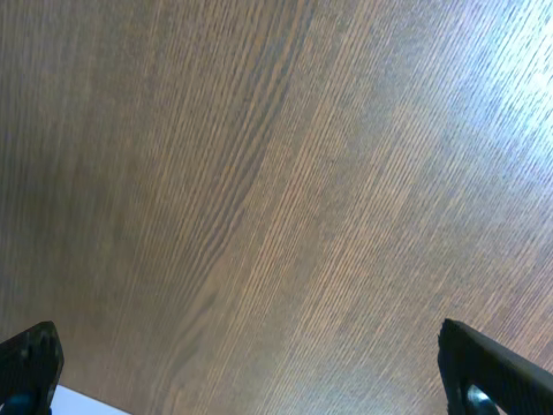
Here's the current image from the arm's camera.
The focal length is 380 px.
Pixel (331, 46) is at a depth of 237 millimetres.
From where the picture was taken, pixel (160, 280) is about 295 millimetres away.
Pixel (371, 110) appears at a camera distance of 246 millimetres.
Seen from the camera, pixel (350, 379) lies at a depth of 308 millimetres.
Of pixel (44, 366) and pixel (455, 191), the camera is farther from pixel (455, 191).
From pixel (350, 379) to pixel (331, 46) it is 251 millimetres.
